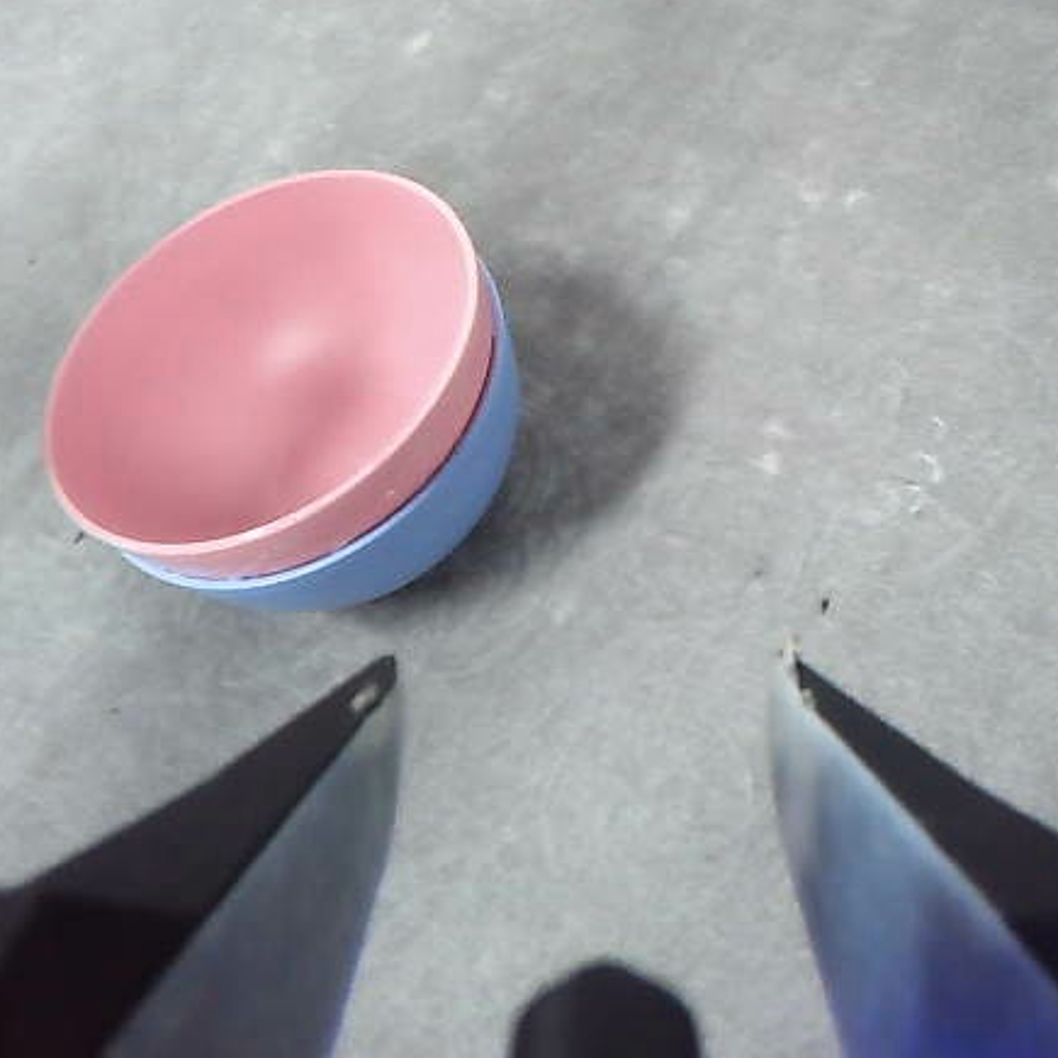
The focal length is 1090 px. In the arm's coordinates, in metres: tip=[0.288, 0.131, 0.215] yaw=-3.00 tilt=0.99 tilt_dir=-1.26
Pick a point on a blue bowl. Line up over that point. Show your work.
Blue bowl: pixel (387, 558)
Spot straight below the gripper: (760, 982)
Gap right in the picture ≈ -0.090 m
Gap up in the picture ≈ 0.101 m
Picture right, in the arm's axes = (cos(yaw), sin(yaw)) = (cos(-3.00), sin(-3.00)) = (-0.990, -0.141)
Picture up, in the arm's axes = (-sin(yaw), cos(yaw)) = (0.141, -0.990)
Move = gap right × picture right + gap up × picture up = -0.090 × (-0.990, -0.141) + 0.101 × (0.141, -0.990) = (0.103, -0.087) m
Goal = tip + move = (0.288, 0.131) + (0.103, -0.087) = (0.391, 0.044) m
Length of the move = √(0.103² + (-0.087)²) = 0.135 m
Lined up to begin with (within 0.02 m)? 0.135 ≥ 0.02, so no
